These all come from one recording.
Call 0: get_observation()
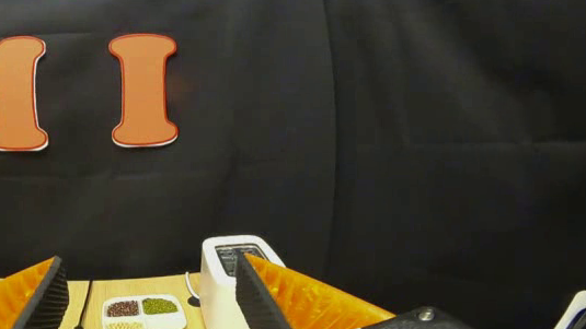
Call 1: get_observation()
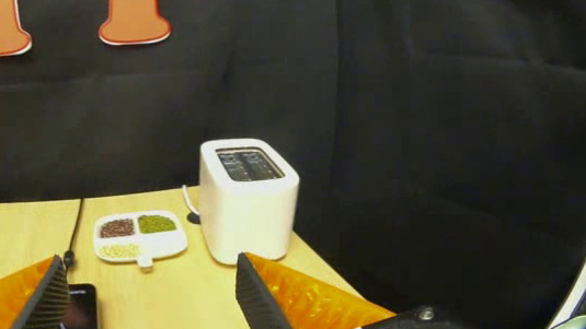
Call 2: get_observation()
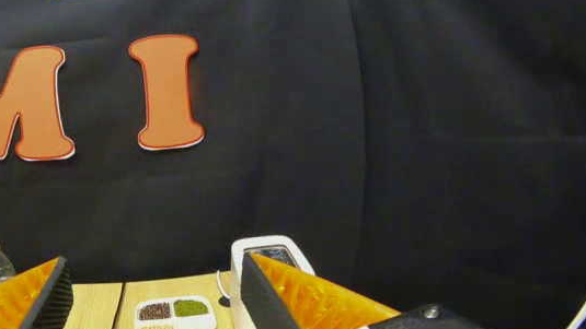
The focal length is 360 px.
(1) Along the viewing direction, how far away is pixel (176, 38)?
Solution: About 79.2 centimeters.
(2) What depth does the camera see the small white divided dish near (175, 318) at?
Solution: About 64.3 centimeters.
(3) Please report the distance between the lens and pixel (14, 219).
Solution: About 70.2 centimeters.
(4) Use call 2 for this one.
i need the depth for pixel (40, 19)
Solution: About 61.5 centimeters.
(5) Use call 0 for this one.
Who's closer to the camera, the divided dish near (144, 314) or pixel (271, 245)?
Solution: The divided dish near (144, 314).
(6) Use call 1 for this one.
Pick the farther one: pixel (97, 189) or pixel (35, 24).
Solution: Pixel (97, 189).
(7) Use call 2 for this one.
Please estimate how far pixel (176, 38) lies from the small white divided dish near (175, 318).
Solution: About 74.7 centimeters.
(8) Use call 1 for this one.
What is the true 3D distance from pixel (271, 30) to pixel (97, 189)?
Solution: About 65.7 centimeters.
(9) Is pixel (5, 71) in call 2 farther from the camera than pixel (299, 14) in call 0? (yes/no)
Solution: No.
